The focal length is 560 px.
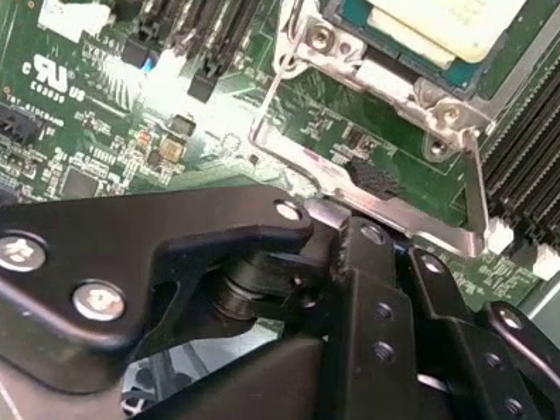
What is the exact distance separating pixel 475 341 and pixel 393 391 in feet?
0.092

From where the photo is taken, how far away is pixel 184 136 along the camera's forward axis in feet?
0.625

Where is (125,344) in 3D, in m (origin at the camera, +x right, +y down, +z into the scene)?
(-0.018, 0.016, 0.068)

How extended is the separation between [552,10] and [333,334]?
0.127 meters

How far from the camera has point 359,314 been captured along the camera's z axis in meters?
0.087

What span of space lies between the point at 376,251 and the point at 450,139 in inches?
2.92

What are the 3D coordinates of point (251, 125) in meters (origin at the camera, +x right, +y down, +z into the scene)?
(-0.009, -0.028, 0.186)

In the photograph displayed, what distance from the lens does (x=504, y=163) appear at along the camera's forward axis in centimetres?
17.9

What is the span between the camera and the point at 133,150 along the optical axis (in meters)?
0.195

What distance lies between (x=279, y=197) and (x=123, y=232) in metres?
0.041

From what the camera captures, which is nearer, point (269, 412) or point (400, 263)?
point (269, 412)

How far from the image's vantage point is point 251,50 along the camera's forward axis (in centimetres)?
17.6

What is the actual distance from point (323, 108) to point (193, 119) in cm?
4.3

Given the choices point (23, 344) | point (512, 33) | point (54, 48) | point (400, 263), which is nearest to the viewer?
point (23, 344)

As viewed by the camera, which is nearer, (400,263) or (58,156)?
(400,263)

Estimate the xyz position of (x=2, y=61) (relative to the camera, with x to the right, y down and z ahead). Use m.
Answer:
(-0.088, -0.047, 0.186)

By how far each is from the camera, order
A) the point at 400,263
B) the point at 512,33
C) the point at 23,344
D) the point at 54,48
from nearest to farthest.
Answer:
the point at 23,344
the point at 400,263
the point at 512,33
the point at 54,48

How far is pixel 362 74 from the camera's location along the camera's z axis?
17.0 centimetres

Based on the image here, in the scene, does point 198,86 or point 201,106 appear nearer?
point 198,86

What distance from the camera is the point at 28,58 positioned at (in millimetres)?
185

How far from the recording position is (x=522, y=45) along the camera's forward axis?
163 mm

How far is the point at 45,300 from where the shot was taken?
0.067m

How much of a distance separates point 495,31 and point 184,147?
104mm
